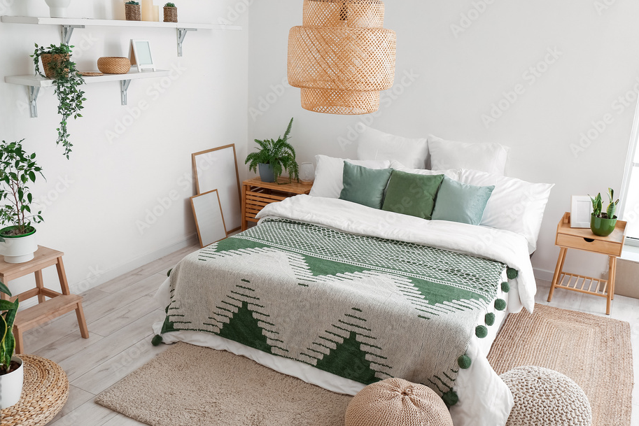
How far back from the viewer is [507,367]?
3.12 metres

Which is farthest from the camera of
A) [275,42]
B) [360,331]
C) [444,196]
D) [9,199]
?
[275,42]

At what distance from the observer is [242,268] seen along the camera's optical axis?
305 centimetres

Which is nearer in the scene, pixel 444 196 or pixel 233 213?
pixel 444 196

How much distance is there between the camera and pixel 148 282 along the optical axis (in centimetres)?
402

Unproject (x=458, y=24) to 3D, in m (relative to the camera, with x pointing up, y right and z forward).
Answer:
(1.39, 1.03, 4.24)

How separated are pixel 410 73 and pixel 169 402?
301 centimetres

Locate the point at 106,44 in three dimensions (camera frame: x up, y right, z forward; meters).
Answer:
(1.07, -1.35, 3.66)

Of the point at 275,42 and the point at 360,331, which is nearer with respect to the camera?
the point at 360,331

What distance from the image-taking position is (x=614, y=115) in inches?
154

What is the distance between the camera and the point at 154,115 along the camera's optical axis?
4.17 meters

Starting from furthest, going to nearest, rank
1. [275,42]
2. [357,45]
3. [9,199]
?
1. [275,42]
2. [9,199]
3. [357,45]

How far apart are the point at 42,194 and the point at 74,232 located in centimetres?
36

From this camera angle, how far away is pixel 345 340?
2.76 metres

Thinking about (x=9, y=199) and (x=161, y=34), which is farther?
(x=161, y=34)

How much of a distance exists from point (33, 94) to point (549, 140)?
3382 millimetres

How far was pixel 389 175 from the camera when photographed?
13.5ft

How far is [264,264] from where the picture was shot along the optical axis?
3.10 m

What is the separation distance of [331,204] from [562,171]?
1703 mm

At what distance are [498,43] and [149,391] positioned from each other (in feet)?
10.8

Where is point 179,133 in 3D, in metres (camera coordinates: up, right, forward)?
(0.61, -1.08, 4.44)

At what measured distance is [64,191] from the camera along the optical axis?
3.57 meters

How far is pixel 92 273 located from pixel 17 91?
1.30 m
